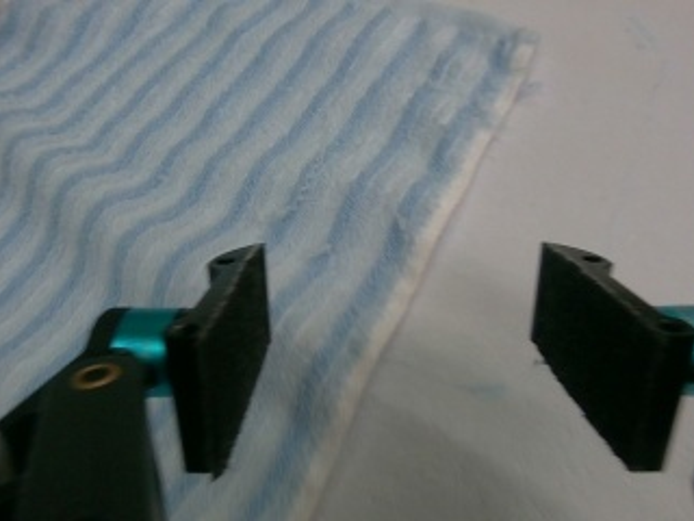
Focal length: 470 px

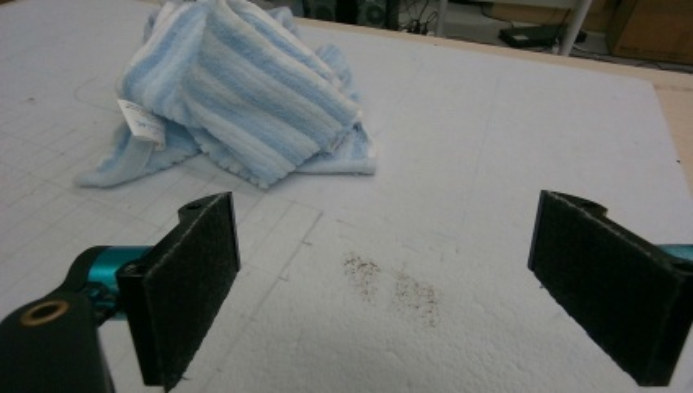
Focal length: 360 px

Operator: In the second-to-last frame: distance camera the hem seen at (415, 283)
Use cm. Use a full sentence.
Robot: The camera sees the hem seen at (415, 283) at a depth of 15cm.
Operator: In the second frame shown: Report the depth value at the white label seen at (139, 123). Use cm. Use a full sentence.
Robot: From the lens, the white label seen at (139, 123) is about 21cm away.
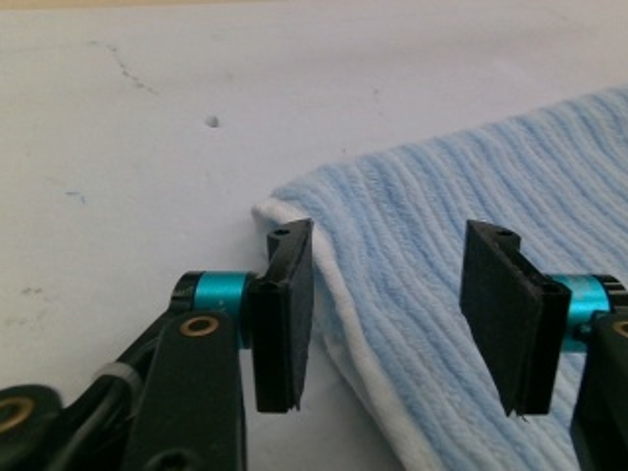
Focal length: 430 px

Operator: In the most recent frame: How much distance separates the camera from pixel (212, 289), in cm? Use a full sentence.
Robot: Seen from the camera, pixel (212, 289) lies at a depth of 8cm.
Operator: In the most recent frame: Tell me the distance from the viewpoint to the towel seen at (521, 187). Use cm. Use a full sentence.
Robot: The towel seen at (521, 187) lies at roughly 18cm from the camera.
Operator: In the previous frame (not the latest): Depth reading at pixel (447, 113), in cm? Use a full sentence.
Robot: Pixel (447, 113) sits 28cm from the camera.
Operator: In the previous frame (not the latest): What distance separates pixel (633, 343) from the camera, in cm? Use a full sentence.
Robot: From the look of it, pixel (633, 343) is 7cm from the camera.
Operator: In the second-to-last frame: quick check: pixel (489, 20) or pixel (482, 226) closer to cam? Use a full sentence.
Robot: Of pixel (489, 20) and pixel (482, 226), the shallower in depth is pixel (482, 226).
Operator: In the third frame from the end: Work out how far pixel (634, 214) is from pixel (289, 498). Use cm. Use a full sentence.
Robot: Between pixel (634, 214) and pixel (289, 498), the distance is 13cm.
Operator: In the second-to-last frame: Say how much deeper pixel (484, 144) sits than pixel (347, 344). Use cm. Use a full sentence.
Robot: The offset in depth of pixel (484, 144) relative to pixel (347, 344) is 10cm.
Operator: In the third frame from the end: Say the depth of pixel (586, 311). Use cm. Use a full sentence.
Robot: The estimated depth of pixel (586, 311) from the camera is 8cm.
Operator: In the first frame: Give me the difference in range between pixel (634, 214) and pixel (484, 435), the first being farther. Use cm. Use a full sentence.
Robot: Behind pixel (484, 435), at a greater camera distance, sits pixel (634, 214), by 3cm.
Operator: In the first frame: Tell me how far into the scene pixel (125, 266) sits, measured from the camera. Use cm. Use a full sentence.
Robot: Pixel (125, 266) has a depth from the camera of 16cm.
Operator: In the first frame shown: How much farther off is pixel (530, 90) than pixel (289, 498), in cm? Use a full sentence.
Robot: The distance from the camera to pixel (530, 90) exceeds that to pixel (289, 498) by 6cm.
